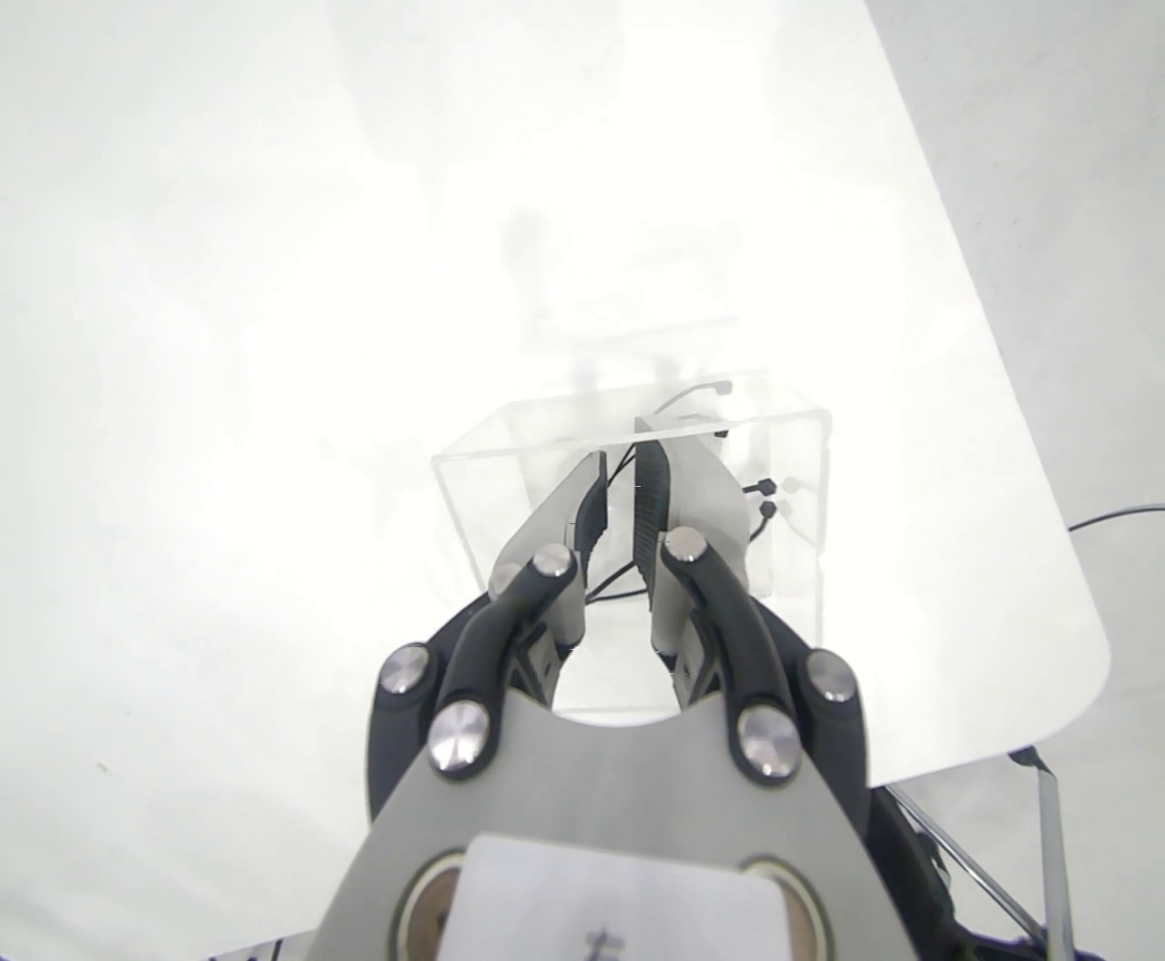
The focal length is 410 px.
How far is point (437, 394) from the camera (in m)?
0.142
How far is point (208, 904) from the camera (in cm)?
32.4
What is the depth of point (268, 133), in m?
0.116
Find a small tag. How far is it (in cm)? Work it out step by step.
Pixel: (528, 899)
Endpoints: (454, 897), (782, 897)
Span in pixels = 782 - 454 = 328 px
Actual span ≈ 3.4 cm
Distance from the camera = focal length × actual span / span in pixels = 410 × 3.4 / 328 = 4.2 cm
